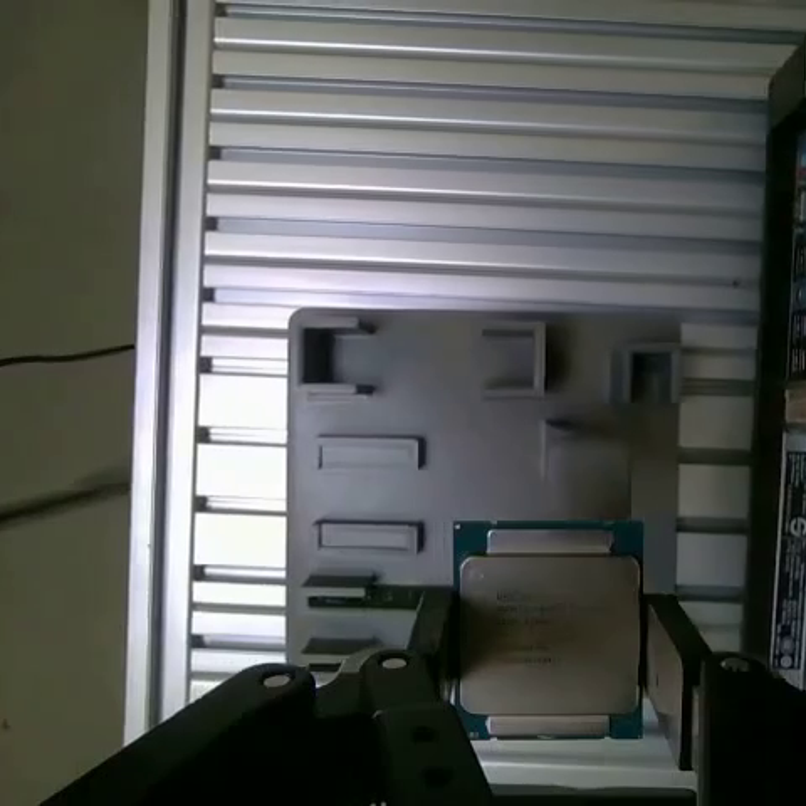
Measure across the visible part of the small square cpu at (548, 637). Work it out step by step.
True size ~ 5.0 cm
Opposite edges: (548, 523), (548, 736)
Size in pixels = 736 - 523 = 213 px
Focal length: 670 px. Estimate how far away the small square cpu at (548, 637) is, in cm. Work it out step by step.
Depth = focal length * true size / size in pixels = 670 * 5.0 / 213 = 15.7 cm
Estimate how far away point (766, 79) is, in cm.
36.9
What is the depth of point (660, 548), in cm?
37.3
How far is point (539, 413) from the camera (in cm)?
36.9
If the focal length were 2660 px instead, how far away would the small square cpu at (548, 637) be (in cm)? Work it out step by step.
Depth = focal length * true size / size in pixels = 2660 * 5.0 / 213 = 62.4 cm
